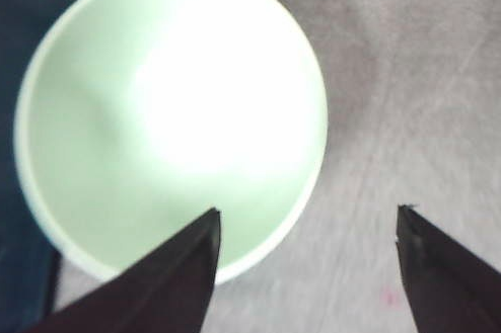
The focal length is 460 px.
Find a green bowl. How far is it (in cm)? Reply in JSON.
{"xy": [171, 118], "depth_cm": 25.2}
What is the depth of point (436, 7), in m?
0.236
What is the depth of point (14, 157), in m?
0.259
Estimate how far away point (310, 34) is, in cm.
24.4
